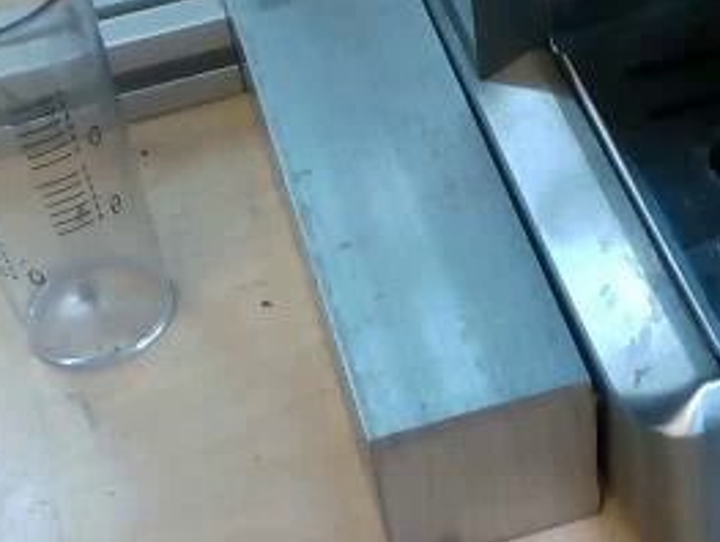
<question>camera to the surface at x=203, y=411 distance pls</question>
<answer>roughly 43.2 cm</answer>
<question>What's the distance from my viewpoint to the surface at x=234, y=12?</question>
<answer>roughly 46.2 cm</answer>
<question>How far into the scene is the surface at x=269, y=102, counting from the camera?</question>
<answer>roughly 43.3 cm</answer>
